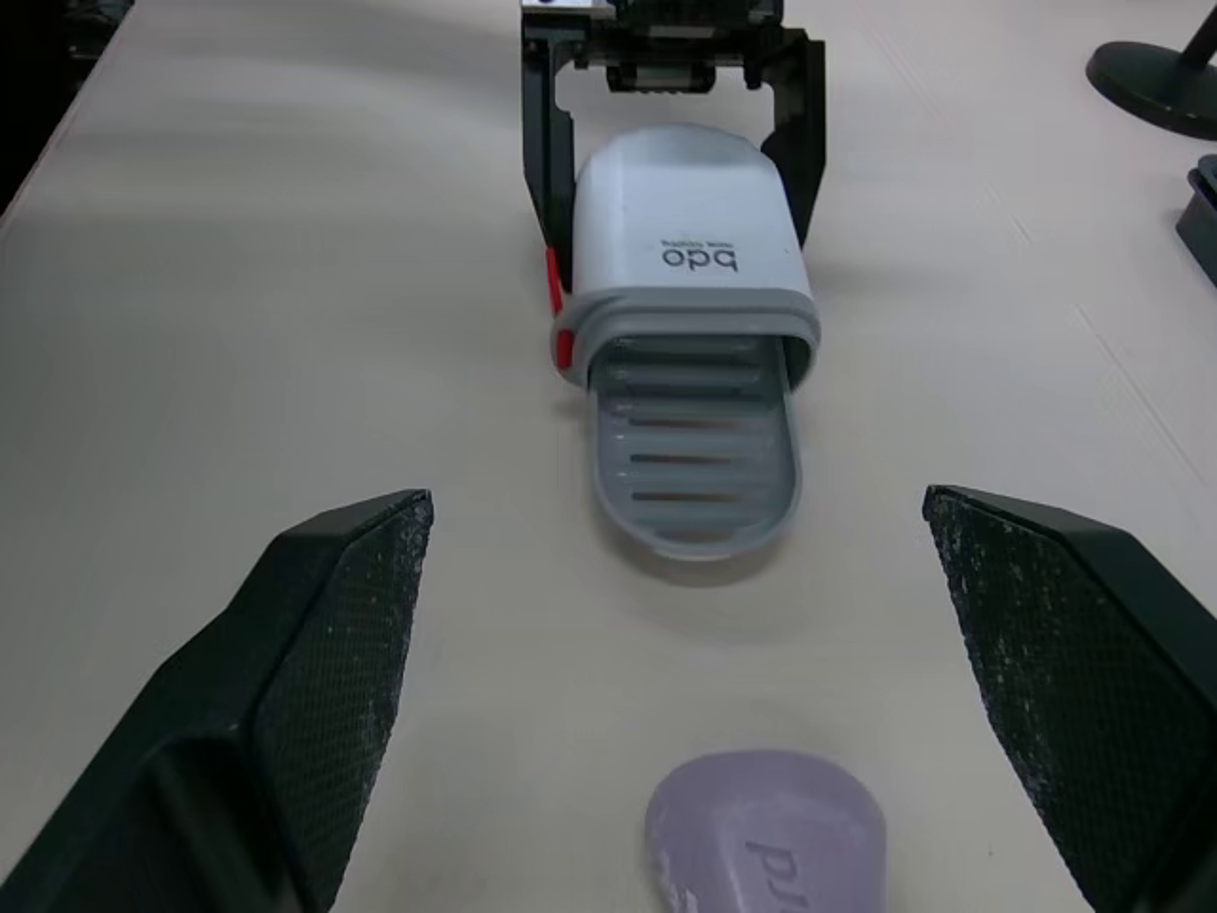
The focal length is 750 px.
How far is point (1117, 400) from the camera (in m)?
0.267
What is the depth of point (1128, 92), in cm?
39.8
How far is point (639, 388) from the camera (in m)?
0.206
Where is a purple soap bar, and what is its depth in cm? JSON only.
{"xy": [753, 832], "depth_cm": 14.3}
